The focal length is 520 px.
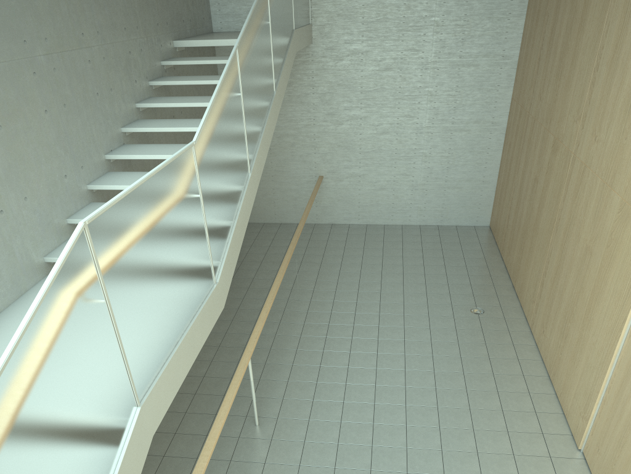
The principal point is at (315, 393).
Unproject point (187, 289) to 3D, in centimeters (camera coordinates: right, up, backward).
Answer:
(-85, 70, -349)

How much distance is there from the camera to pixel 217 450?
4.96 meters

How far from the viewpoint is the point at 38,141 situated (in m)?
4.25

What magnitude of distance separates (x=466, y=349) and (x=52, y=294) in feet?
16.6

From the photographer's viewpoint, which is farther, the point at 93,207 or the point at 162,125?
the point at 162,125

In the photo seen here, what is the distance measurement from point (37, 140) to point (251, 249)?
15.8ft

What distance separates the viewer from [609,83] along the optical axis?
4.54 m

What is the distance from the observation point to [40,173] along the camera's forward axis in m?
4.30

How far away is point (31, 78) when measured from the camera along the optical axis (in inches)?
163

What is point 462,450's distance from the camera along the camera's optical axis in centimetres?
486

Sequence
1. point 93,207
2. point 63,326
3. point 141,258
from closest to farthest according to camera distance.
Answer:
point 63,326 → point 141,258 → point 93,207

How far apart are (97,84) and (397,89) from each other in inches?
201

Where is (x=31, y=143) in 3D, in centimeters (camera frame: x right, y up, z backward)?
(-226, 199, -418)

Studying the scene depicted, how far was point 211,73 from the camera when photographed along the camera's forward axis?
820 centimetres

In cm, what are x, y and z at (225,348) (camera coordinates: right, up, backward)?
(-110, 56, -641)

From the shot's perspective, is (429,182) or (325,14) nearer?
(325,14)

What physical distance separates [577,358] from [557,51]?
3.77 meters

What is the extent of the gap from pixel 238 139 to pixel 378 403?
2.80 meters

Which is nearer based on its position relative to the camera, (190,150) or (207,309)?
(190,150)

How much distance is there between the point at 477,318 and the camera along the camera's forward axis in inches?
268

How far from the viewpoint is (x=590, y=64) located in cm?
502

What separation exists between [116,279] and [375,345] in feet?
13.7

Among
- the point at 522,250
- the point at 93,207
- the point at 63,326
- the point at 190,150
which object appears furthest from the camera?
the point at 522,250
